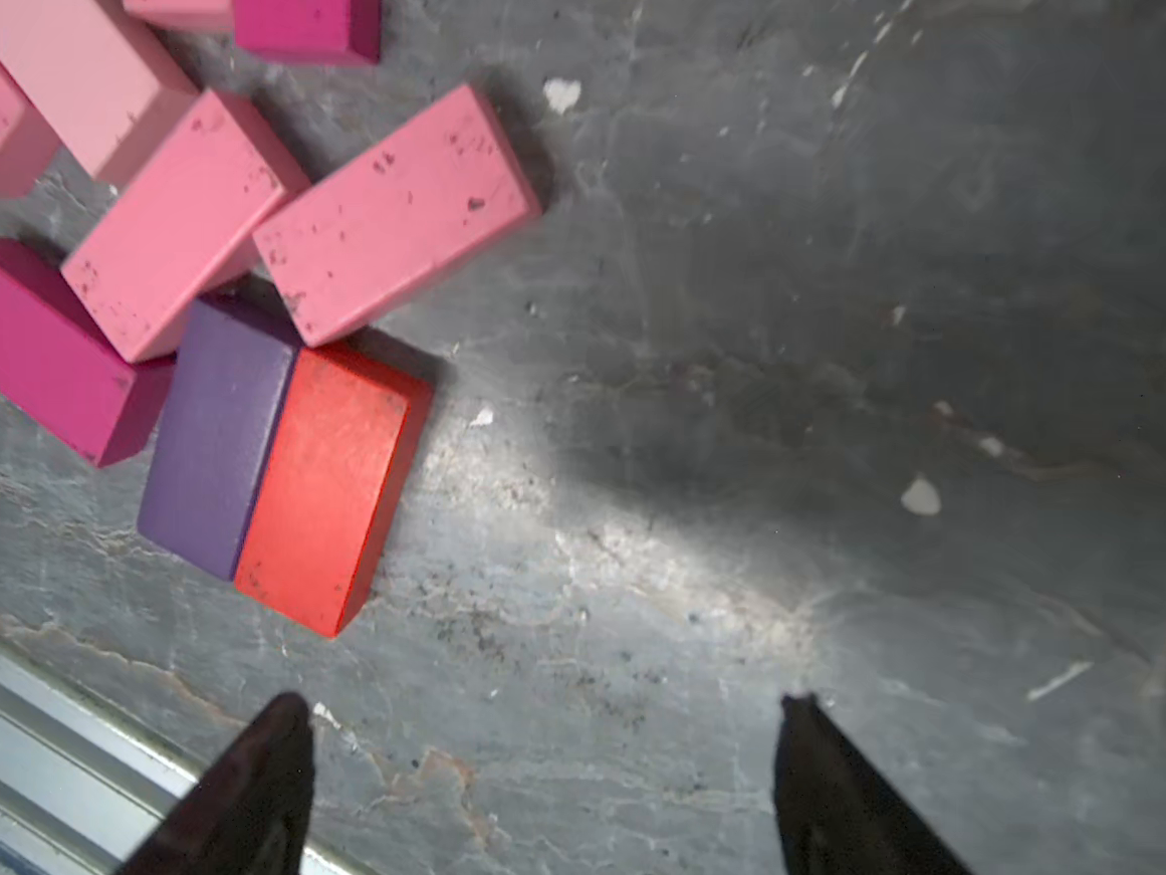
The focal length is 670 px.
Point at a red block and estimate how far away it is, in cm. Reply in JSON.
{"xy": [328, 486], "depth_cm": 15.7}
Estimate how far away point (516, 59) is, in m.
0.153
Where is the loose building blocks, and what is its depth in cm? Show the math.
Pixel: (192, 218)
Opposite edges: (129, 183), (239, 273)
Size in the image = sqrt((239 - 129)**2 + (273 - 183)**2) = 142 px
True size ~ 3.2 cm
Depth = focal length * true size / size in the image = 670 * 3.2 / 142 = 15.1 cm
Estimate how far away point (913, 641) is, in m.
0.148
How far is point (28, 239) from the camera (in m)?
0.185
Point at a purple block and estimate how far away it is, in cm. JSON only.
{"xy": [224, 432], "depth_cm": 16.1}
